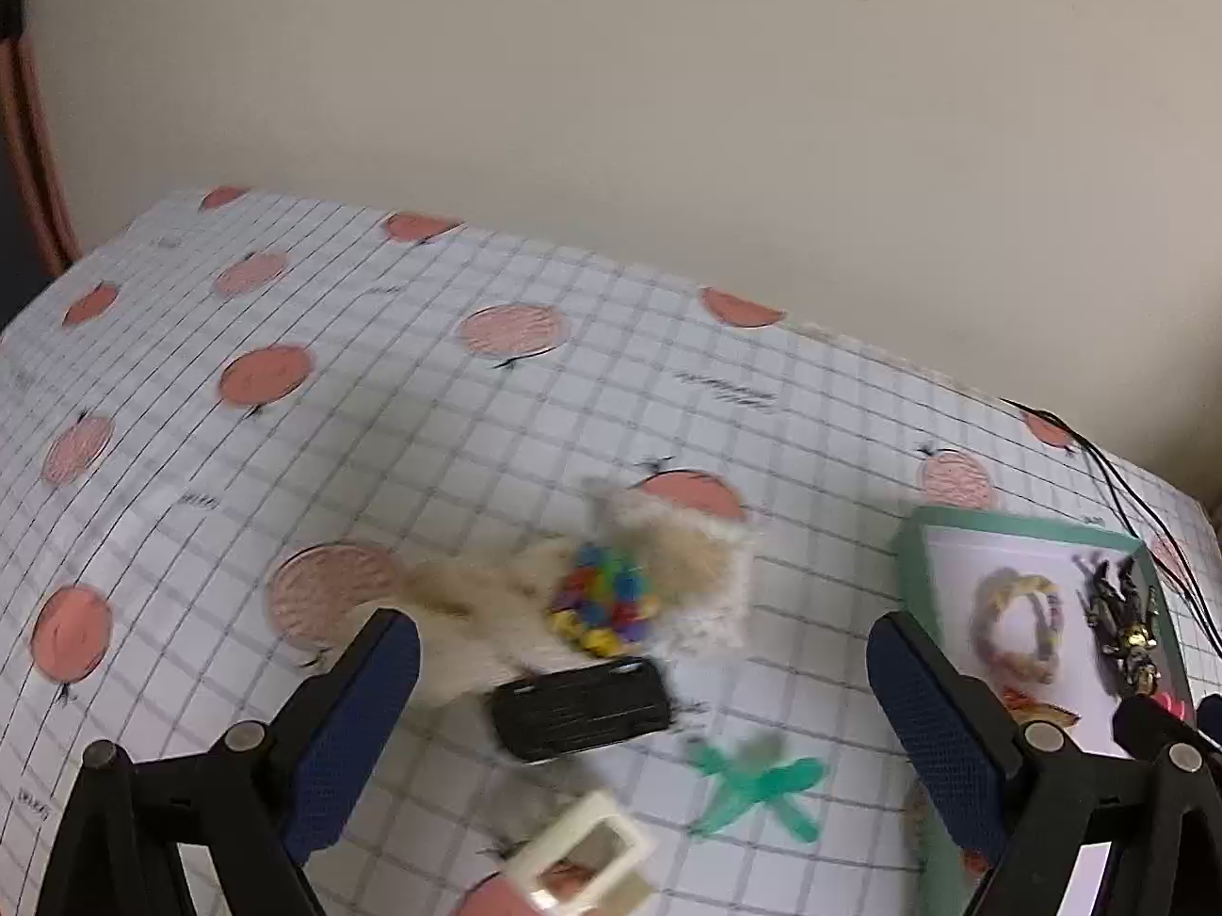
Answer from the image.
**Question:** will need to grip the small multicoloured toy near x=602, y=609, how wide is it
No need to be exact.
**Answer:** 4 cm.

